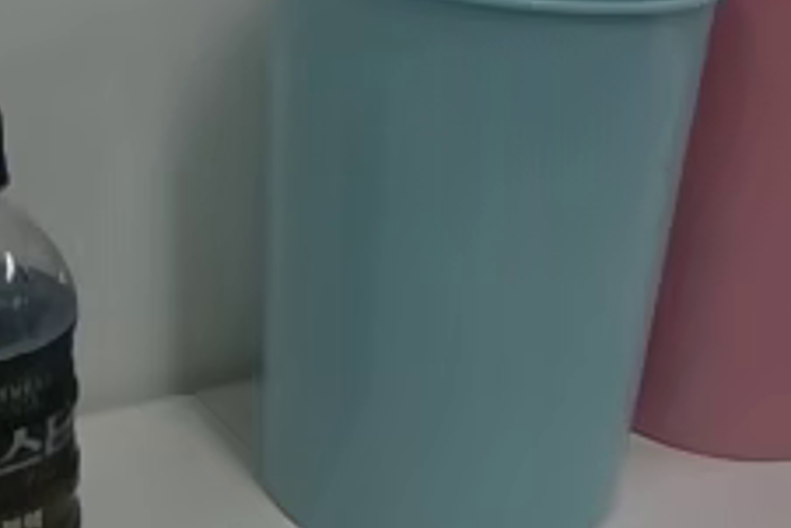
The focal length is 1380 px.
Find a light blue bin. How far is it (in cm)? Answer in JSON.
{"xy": [474, 180], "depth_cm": 44.8}
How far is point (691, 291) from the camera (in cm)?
58.9
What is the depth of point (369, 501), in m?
0.508
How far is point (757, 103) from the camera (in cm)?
54.5
